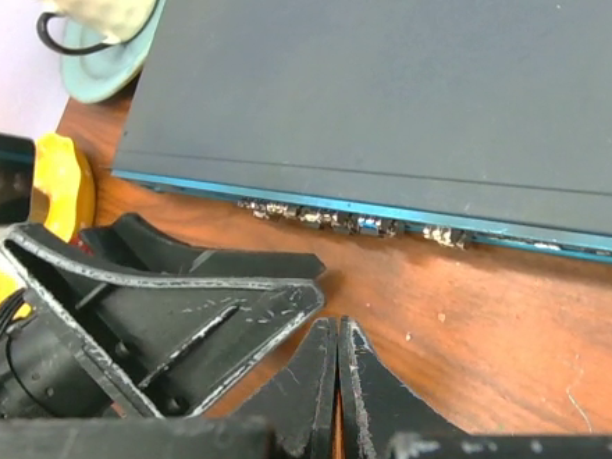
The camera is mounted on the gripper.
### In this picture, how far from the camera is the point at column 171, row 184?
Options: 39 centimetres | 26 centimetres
39 centimetres

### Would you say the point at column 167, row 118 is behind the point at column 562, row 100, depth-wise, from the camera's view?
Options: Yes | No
Yes

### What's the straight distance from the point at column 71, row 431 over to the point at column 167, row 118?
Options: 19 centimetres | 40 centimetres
40 centimetres

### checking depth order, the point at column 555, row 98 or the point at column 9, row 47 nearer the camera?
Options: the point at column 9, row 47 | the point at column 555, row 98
the point at column 555, row 98

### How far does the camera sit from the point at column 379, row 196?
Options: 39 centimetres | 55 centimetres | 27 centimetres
27 centimetres

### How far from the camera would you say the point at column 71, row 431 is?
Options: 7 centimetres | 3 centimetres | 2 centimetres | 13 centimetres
3 centimetres

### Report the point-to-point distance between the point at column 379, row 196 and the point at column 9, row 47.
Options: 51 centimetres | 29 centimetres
51 centimetres

